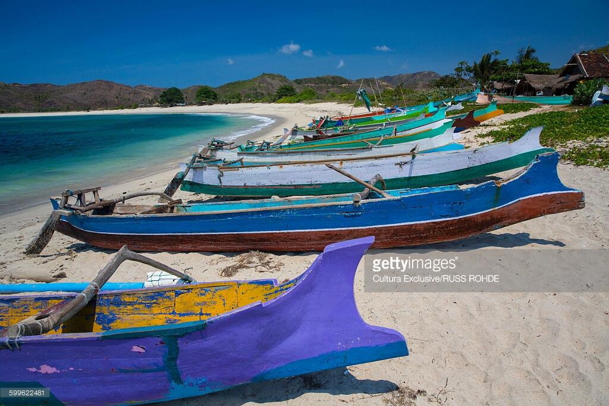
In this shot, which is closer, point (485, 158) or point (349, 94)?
point (485, 158)

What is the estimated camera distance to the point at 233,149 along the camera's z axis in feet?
35.1

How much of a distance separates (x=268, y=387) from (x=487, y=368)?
187 centimetres

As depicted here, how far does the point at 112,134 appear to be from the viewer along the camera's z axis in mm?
30984

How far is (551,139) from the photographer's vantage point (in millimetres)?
8664

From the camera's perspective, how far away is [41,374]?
7.25ft

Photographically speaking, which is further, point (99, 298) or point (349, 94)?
point (349, 94)

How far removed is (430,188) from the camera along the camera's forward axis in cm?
498

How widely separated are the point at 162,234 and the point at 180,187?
300 centimetres

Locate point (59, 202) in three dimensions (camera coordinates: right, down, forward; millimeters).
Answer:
(-4383, -5, 5641)

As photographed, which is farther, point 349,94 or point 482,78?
point 349,94

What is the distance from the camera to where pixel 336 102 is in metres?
38.9

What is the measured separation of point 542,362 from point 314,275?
7.12 ft

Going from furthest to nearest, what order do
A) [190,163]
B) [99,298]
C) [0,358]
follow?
[190,163], [99,298], [0,358]

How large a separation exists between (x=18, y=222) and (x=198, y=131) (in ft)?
71.5

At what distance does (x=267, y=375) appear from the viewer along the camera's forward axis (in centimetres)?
234

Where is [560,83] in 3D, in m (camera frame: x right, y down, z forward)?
(18.30, -8.52, 22.52)

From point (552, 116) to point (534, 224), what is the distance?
29.0 feet

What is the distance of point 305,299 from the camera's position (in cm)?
227

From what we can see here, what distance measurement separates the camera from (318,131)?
1276 cm

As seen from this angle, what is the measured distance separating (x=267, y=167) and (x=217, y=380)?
5254 mm

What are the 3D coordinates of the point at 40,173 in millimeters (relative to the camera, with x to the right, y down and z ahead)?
(-11789, -1316, 14078)

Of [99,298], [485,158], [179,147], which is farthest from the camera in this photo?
[179,147]
